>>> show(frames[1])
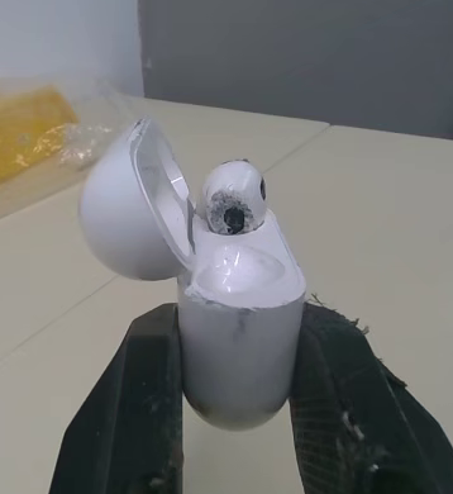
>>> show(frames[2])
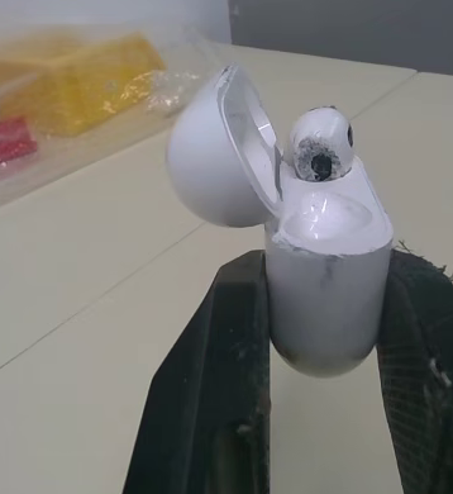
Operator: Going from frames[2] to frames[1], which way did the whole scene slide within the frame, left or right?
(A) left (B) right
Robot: A
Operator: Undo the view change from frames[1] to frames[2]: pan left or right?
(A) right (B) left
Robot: A
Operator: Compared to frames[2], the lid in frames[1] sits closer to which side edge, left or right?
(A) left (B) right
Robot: A
